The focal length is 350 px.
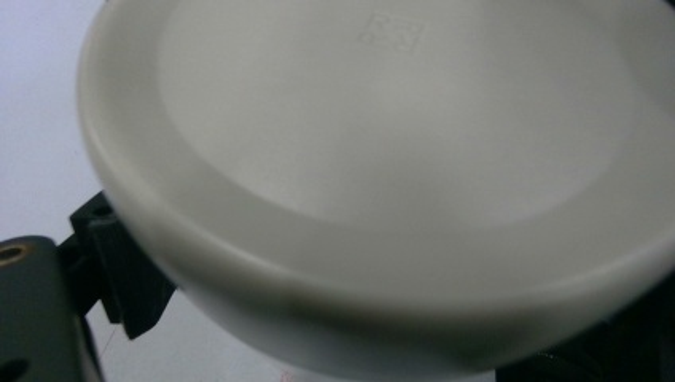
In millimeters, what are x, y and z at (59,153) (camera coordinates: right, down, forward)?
(-197, -27, 242)

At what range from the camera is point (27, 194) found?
0.22 m

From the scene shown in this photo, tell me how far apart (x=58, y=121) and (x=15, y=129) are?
0.03 m

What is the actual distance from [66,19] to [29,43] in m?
0.04

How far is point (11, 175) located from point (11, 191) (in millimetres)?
14

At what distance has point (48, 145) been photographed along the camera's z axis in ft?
0.81

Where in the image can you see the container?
[382, 159]

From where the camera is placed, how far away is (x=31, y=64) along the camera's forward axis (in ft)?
0.95

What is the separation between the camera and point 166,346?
0.18 metres

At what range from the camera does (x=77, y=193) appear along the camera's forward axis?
0.23 m

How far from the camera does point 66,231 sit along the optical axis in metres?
0.21

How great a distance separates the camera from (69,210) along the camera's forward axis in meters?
0.22

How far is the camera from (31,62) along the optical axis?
0.29 metres

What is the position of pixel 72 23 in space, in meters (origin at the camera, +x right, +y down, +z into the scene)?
(-0.255, -0.162, 0.330)

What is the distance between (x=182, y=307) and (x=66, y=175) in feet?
0.43
